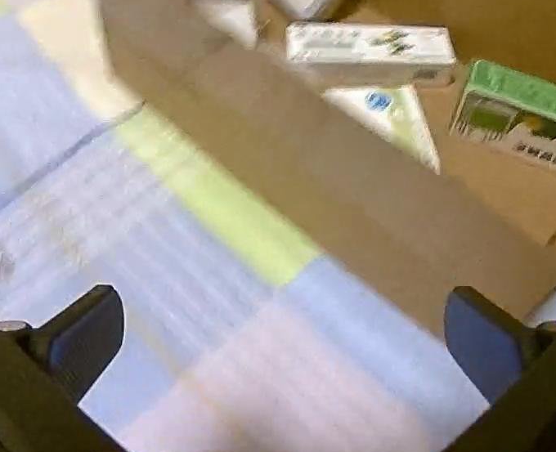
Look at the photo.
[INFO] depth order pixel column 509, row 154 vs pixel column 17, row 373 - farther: pixel column 509, row 154
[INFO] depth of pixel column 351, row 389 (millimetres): 334
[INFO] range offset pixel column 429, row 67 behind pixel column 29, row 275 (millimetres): 78
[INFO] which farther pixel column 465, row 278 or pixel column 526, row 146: pixel column 526, row 146
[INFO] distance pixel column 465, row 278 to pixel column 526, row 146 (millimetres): 164
